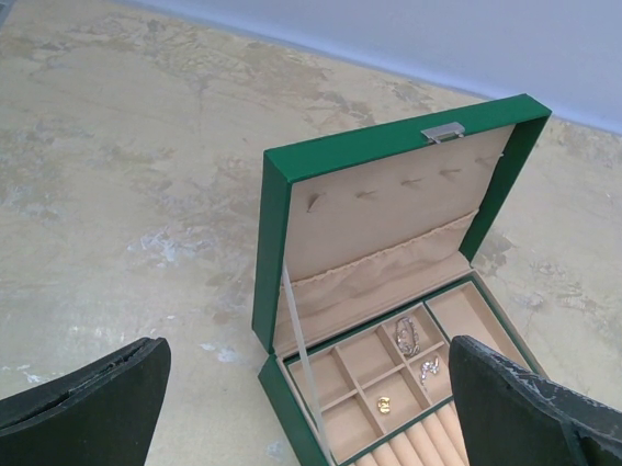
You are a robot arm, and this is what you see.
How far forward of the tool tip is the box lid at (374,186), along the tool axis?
17.7 cm
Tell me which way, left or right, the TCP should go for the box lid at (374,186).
right
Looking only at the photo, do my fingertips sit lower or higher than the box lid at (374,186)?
lower
